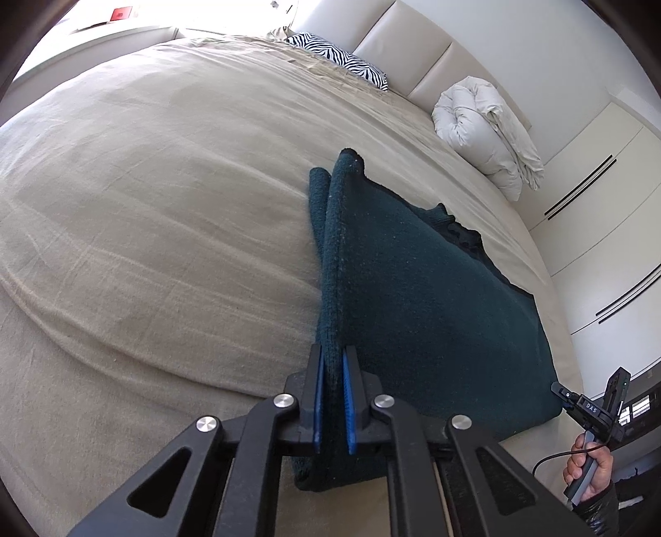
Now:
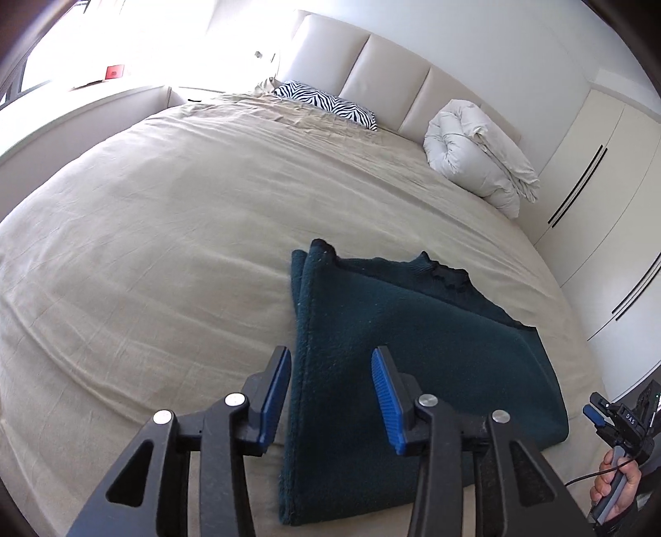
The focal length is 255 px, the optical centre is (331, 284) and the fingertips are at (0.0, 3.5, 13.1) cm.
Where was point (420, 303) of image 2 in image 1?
[440, 247]
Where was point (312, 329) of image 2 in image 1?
[343, 240]
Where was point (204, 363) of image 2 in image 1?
[193, 282]
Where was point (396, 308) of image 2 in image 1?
[419, 244]
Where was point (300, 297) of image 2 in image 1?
[327, 204]
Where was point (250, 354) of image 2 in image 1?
[255, 276]
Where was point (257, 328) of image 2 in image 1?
[267, 245]
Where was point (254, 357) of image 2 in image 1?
[261, 281]
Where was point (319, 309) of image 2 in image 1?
[350, 219]
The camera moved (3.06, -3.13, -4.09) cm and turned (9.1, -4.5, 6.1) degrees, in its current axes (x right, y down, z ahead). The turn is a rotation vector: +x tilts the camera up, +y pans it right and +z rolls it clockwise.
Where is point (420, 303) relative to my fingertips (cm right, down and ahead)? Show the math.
Match in image 1: (440, 247)
Lens distortion: too large to triangulate
Depth ≈ 28.3 cm
Right of the camera ≈ 10.4 cm
Down from the camera ≈ 2.2 cm
Offset = (right, down, depth) - fingertips = (10.4, 2.2, 28.3) - (0.0, 3.5, 13.1) = (10.4, -1.3, 15.2) cm
If I closed now, would that point be between the fingertips? no
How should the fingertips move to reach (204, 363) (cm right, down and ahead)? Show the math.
Match in image 1: (193, 282)
Lens distortion: too large to triangulate
Depth ≈ 15.6 cm
Right of the camera ≈ -8.8 cm
Down from the camera ≈ 5.5 cm
Offset = (right, down, depth) - fingertips = (-8.8, 5.5, 15.6) - (0.0, 3.5, 13.1) = (-8.8, 2.0, 2.5) cm
If I closed now, would that point be between the fingertips? no
